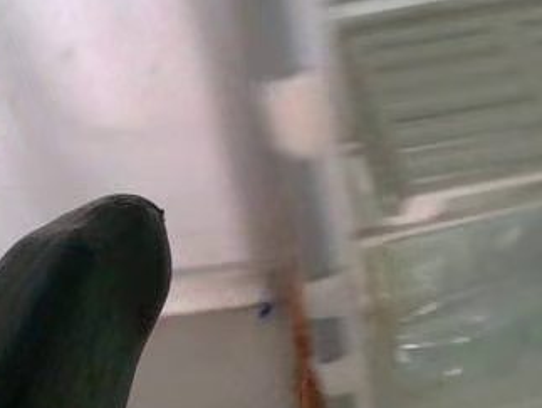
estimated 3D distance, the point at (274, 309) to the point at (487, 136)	59.4 cm
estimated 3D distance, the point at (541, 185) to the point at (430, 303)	17.7 cm
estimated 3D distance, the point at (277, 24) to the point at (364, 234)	24.7 cm
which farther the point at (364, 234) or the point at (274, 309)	The point at (274, 309)
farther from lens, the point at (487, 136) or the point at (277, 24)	The point at (487, 136)
